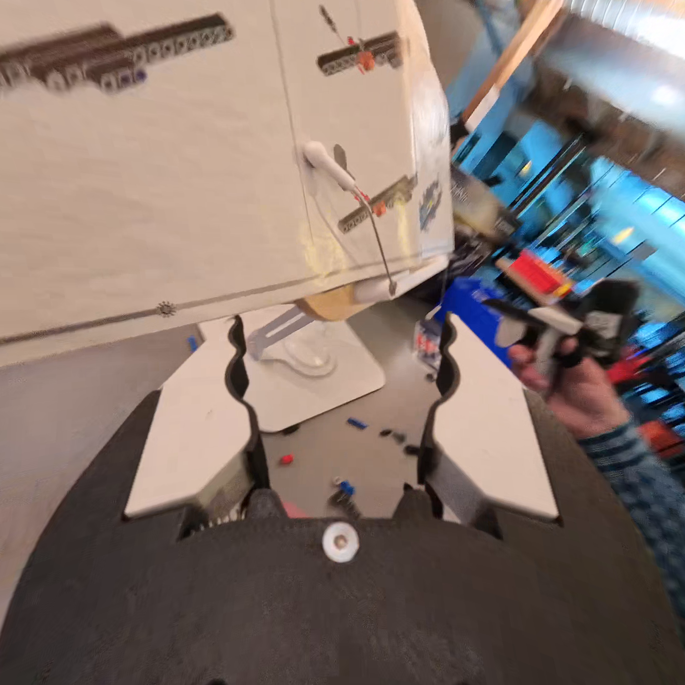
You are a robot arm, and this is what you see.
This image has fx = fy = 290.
Operator: Depth comparison between point 46,62 and point 237,96: which is farther?
Robot: Point 237,96 is further away.
Operator: Depth comparison between point 128,181 and point 479,80: which is farther?
Robot: Point 479,80 is further away.
Operator: Depth comparison between point 565,39 and point 435,254: which is farther?
Robot: Point 565,39 is further away.
Operator: Estimate how far from the lens point 83,254 is.
Robot: Around 9.3 cm.
